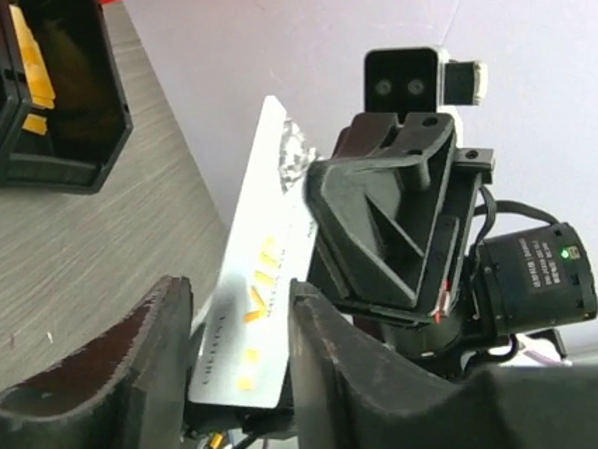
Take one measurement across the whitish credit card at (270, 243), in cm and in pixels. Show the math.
True size ≈ 8.7 cm
Endpoints: (231, 404), (299, 130)
Size in pixels = sqrt((299 - 231)^2 + (404 - 130)^2) = 282 px
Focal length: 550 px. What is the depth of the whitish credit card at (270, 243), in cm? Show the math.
Distance = focal length * true size / size in pixels = 550 * 8.7 / 282 = 17.0 cm
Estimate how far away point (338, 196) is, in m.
0.191
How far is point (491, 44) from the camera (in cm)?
61.8
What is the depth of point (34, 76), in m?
0.436
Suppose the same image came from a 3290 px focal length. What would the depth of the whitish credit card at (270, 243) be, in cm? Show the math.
Distance = focal length * true size / size in pixels = 3290 * 8.7 / 282 = 101.5 cm
